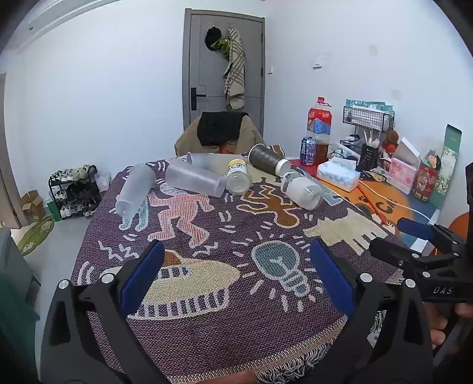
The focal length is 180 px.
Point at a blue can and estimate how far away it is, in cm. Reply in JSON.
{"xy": [307, 146], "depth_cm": 68.1}
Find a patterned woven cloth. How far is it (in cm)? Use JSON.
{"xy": [237, 297], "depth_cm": 22.6}
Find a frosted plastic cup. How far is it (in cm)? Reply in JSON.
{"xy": [183, 175], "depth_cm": 47.5}
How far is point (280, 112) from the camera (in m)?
1.644
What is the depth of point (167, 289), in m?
0.230
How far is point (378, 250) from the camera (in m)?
0.117
